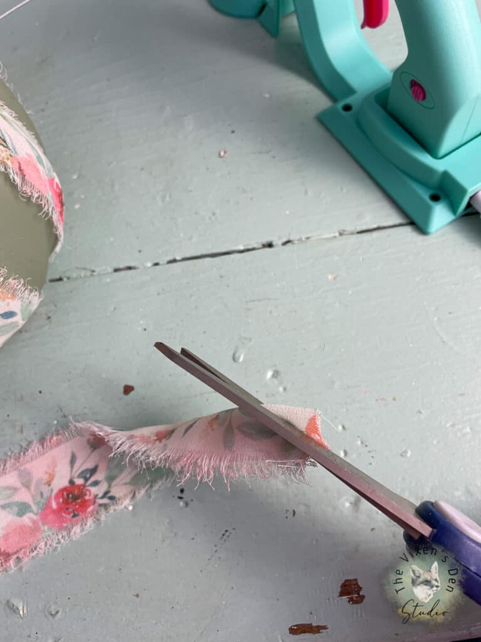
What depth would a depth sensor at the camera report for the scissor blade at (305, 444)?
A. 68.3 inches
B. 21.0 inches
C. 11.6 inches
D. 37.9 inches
C
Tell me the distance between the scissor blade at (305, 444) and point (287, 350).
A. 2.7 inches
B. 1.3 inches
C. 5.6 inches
A
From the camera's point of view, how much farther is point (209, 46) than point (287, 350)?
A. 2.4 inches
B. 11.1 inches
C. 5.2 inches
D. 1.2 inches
A
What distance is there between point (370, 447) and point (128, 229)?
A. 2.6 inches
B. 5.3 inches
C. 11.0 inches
B
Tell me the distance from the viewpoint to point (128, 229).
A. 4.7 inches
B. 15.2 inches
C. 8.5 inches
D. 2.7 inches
B
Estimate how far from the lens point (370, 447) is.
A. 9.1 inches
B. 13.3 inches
B
